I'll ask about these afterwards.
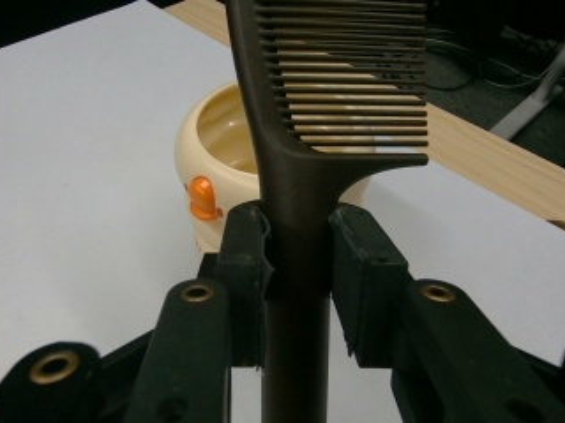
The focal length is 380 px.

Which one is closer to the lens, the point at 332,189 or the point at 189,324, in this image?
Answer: the point at 189,324
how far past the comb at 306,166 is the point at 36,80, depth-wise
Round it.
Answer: 29 centimetres
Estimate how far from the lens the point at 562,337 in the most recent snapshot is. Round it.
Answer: 23 centimetres
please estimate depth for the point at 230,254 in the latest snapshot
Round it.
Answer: 8 centimetres
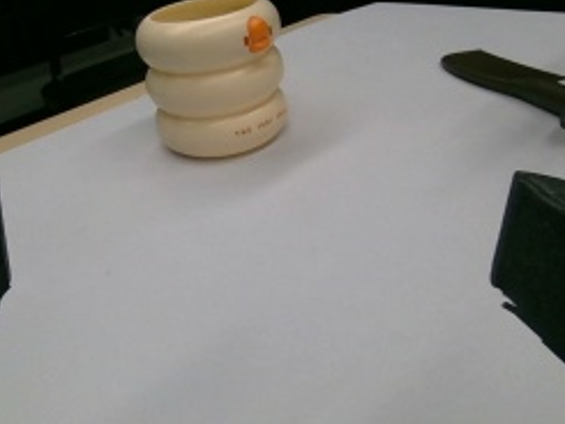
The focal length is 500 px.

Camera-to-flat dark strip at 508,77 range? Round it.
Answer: 42 centimetres
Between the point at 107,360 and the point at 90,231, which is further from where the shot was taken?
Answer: the point at 90,231
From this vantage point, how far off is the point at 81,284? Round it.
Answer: 25 centimetres
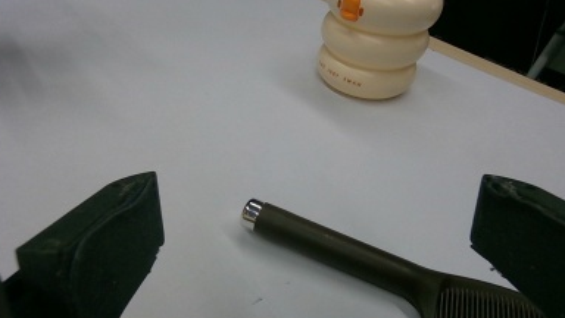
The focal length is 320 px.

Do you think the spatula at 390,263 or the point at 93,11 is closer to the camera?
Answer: the spatula at 390,263
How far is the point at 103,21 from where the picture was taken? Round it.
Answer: 41 centimetres
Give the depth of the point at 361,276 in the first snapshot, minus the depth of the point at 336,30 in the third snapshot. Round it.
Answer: -21 centimetres
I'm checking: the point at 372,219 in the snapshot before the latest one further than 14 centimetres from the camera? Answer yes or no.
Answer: yes
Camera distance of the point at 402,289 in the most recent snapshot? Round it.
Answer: 17 centimetres
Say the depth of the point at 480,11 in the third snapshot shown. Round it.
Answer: 147 centimetres
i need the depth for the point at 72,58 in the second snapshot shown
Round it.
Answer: 144 centimetres
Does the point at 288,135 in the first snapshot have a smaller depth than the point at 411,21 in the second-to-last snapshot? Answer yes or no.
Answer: yes
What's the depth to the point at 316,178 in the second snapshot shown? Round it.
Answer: 33 centimetres
